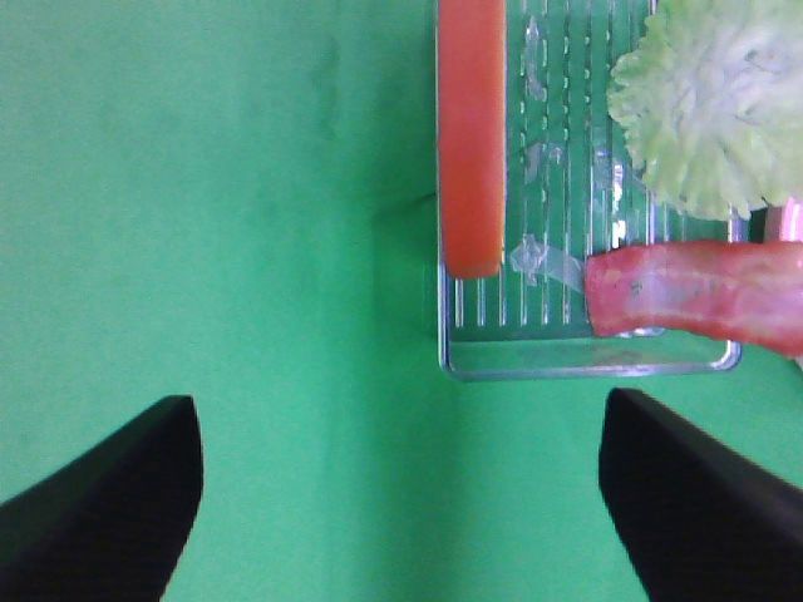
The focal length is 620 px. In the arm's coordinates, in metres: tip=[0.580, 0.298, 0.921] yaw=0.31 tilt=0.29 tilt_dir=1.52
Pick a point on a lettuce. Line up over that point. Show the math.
Lettuce: pixel (707, 97)
Where the gripper would land: (352, 301)
Error right in the picture ≈ 0.147 m
Error up in the picture ≈ 0.095 m
Picture right, in the arm's axes = (cos(yaw), sin(yaw)) = (cos(0.31), sin(0.31)) = (0.952, 0.305)
Picture up, in the arm's axes = (-sin(yaw), cos(yaw)) = (-0.305, 0.952)
Move = error right × picture right + error up × picture up = 0.147 × (0.952, 0.305) + 0.095 × (-0.305, 0.952) = (0.111, 0.135) m
Goal = tip + move = (0.580, 0.298) + (0.111, 0.135) = (0.691, 0.433) m
Distance to move = √(0.111² + 0.135²) = 0.175 m
Lined up to begin with (within 0.02 m)? 0.175 ≥ 0.02, so no
